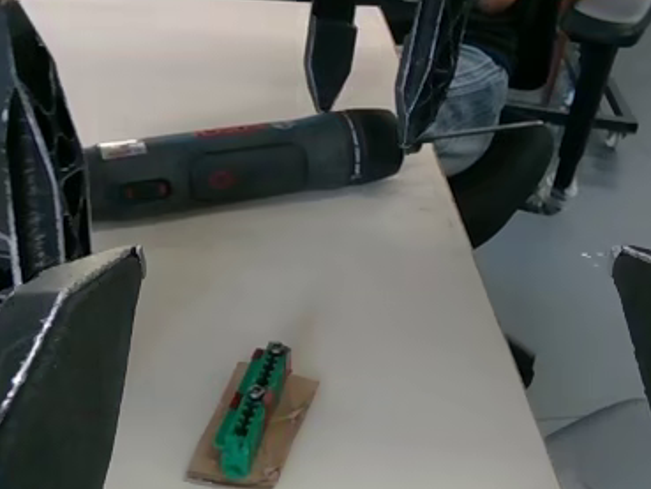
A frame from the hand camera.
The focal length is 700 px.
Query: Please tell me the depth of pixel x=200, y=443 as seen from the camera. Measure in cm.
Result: About 23 centimetres
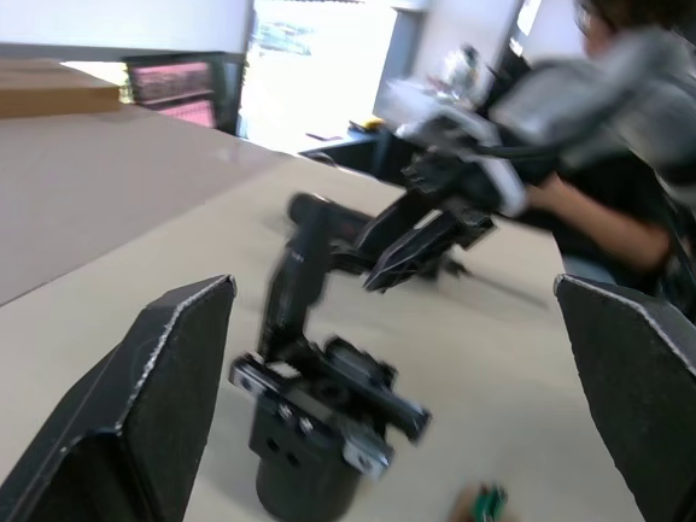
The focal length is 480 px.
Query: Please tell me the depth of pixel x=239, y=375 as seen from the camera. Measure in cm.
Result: About 20 centimetres
